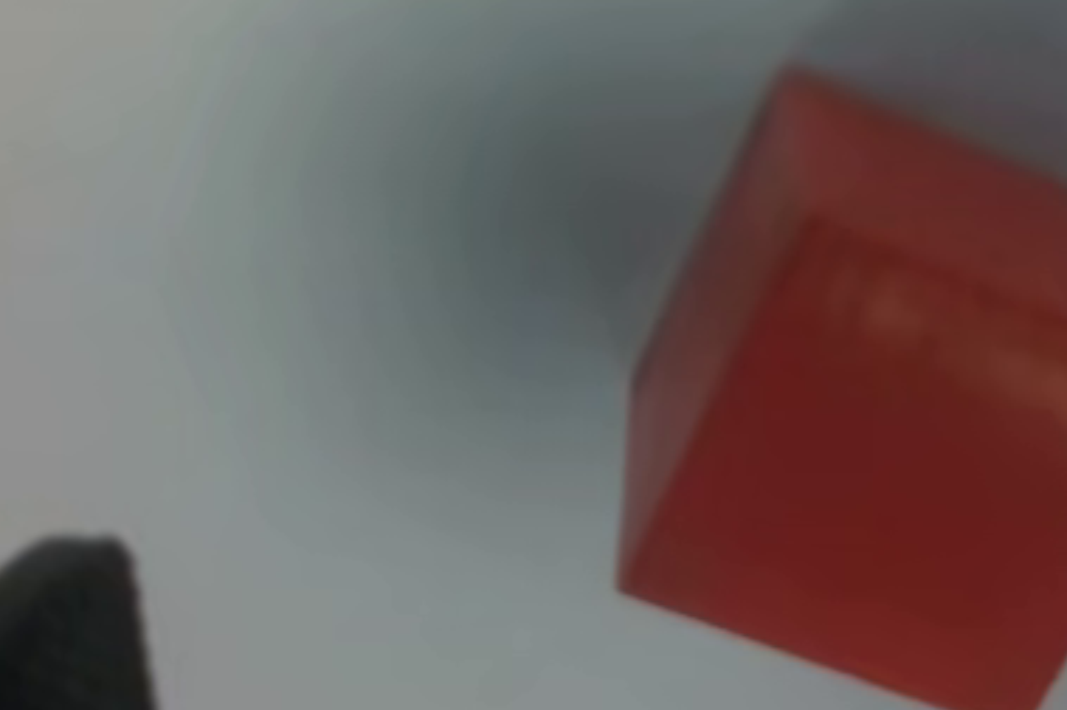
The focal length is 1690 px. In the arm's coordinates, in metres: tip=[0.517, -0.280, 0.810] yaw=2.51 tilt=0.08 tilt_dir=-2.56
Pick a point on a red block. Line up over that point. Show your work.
Red block: pixel (919, 409)
Spot straight below the gripper: (734, 479)
Gap right in the picture ≈ 0.015 m
Gap up in the picture ≈ 0.006 m
Picture right, in the arm's axes = (cos(yaw), sin(yaw)) = (cos(2.51), sin(2.51)) = (-0.807, 0.590)
Picture up, in the arm's axes = (-sin(yaw), cos(yaw)) = (-0.590, -0.807)
Move = gap right × picture right + gap up × picture up = 0.015 × (-0.807, 0.590) + 0.006 × (-0.590, -0.807) = (-0.016, 0.004) m
Target = tip + move = (0.517, -0.280) + (-0.016, 0.004) = (0.501, -0.276) m
Distance to move = √((-0.016)² + 0.004²) = 0.016 m
Already lined up (within 0.02 m)? 0.016 < 0.02, so yes
